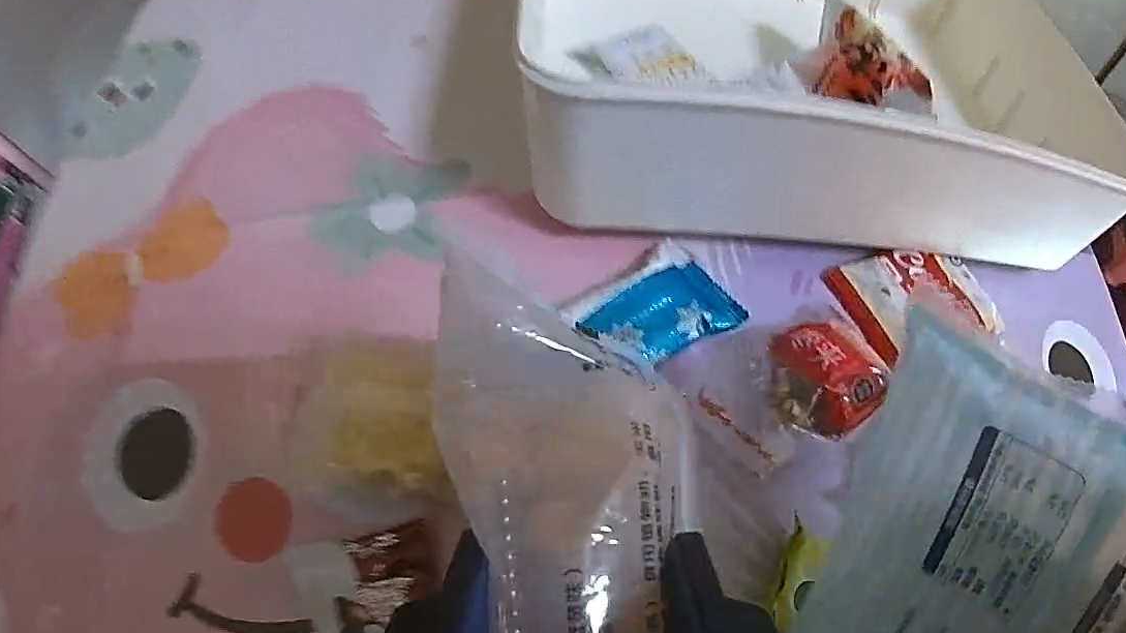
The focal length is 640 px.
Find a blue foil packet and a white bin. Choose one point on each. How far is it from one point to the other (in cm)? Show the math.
Blue foil packet: at (669, 303), depth: about 24.5 cm
White bin: at (1026, 163), depth: about 20.2 cm
Gap in the image plane: about 16.2 cm
Depth gap = 24.5 - 20.2 = 4.3 cm
Distance = sqrt(gap in the image plane^2 + depth gap^2) = sqrt(16.2^2 + 4.3^2) = 16.8 cm
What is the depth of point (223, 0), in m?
0.342
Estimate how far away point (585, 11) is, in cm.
33.6
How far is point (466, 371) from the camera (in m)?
0.114
